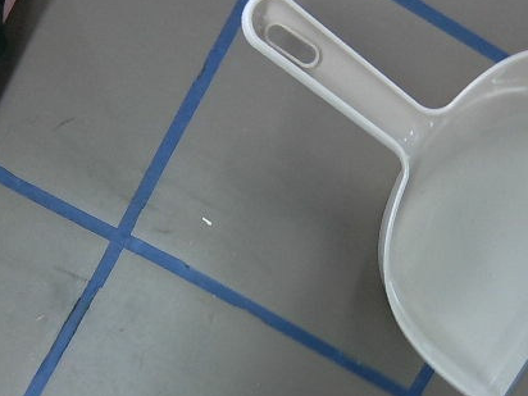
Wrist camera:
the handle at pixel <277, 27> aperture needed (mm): 38
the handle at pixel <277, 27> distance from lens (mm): 410
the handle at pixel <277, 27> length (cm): 15.0
